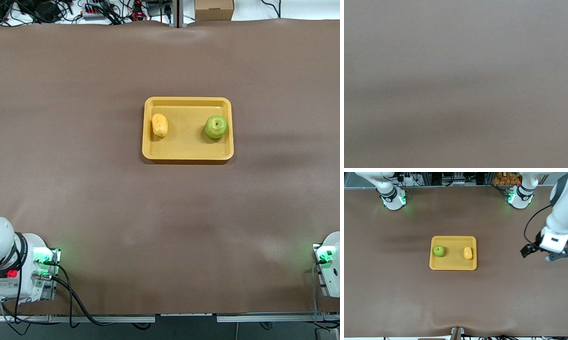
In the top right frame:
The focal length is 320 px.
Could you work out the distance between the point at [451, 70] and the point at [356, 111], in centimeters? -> The vector from the point at [451, 70] to the point at [356, 111] has a length of 21.6 cm.
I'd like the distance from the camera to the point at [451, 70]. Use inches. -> From the viewpoint of this photo, the point at [451, 70] is 24.7 in away.
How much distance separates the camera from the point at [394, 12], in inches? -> The point at [394, 12] has a depth from the camera of 24.2 in.
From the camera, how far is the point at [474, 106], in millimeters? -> The point at [474, 106] appears at a camera distance of 637 mm.
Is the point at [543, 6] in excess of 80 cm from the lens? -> No.
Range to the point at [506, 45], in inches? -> Seen from the camera, the point at [506, 45] lies at a depth of 23.7 in.
